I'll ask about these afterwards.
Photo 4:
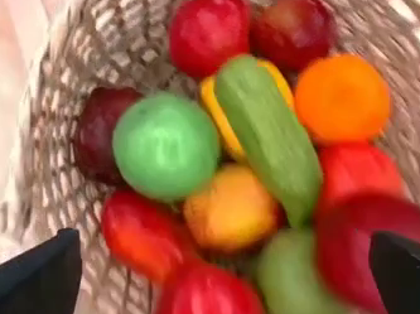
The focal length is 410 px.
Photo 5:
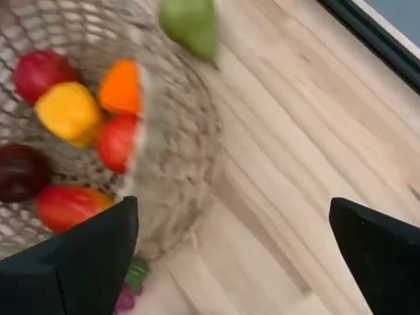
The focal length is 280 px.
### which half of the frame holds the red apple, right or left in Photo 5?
left

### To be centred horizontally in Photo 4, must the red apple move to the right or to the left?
left

